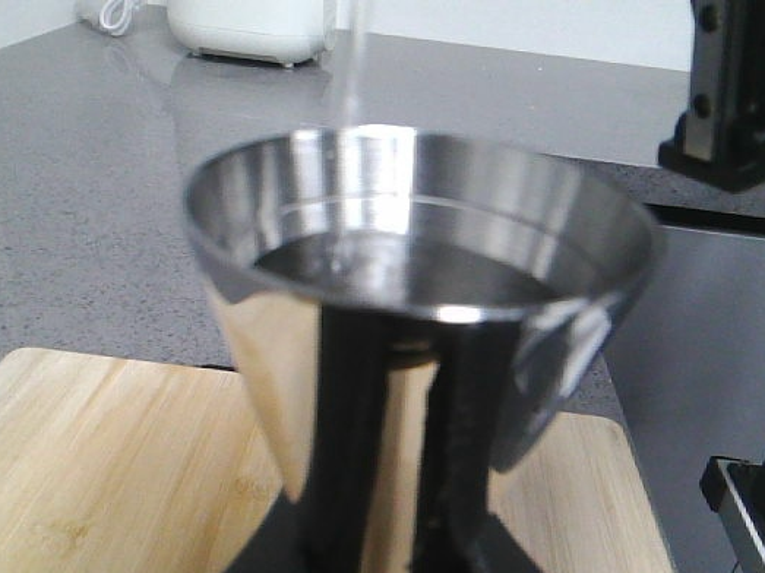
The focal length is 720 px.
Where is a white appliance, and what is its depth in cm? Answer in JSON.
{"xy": [285, 32], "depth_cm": 90.9}
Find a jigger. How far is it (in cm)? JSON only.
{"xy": [419, 288], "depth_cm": 11.7}
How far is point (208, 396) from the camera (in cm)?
31.4
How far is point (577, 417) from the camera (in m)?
0.33
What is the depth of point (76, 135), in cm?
63.8
